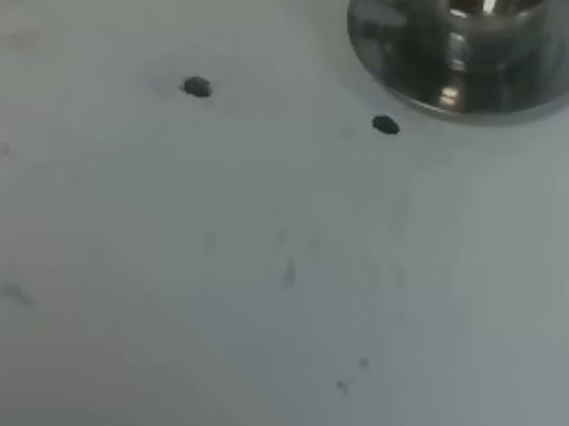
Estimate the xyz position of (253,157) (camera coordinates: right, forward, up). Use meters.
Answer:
(-0.011, 0.479, 0.020)

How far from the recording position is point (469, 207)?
1.528ft

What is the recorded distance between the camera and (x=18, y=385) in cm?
42.2

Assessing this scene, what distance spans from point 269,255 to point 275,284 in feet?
0.040

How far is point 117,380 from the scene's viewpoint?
0.423 meters

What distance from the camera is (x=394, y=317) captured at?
43.7 centimetres

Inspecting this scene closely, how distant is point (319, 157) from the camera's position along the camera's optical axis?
0.480 m

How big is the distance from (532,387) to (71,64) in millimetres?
212

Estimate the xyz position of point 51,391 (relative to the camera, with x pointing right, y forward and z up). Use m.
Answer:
(-0.072, 0.420, -0.055)

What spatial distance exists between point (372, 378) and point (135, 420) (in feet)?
0.244

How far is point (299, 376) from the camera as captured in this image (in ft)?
1.388

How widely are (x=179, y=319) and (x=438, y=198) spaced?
10.2 centimetres

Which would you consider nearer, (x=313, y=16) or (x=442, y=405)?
(x=442, y=405)

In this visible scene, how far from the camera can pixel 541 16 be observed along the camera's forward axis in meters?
0.479

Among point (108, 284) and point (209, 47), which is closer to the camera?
point (108, 284)

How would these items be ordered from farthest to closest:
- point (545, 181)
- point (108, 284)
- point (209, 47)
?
point (209, 47), point (545, 181), point (108, 284)

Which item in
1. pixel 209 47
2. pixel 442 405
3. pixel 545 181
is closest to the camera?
pixel 442 405

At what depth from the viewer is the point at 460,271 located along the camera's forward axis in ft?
1.472

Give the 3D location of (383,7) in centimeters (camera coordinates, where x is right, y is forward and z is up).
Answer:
(3.8, 50.9, 7.9)

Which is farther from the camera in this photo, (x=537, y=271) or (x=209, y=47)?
(x=209, y=47)

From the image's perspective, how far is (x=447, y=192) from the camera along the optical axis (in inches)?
18.50

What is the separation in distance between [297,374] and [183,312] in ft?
0.144

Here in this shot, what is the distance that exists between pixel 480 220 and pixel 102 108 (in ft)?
0.474
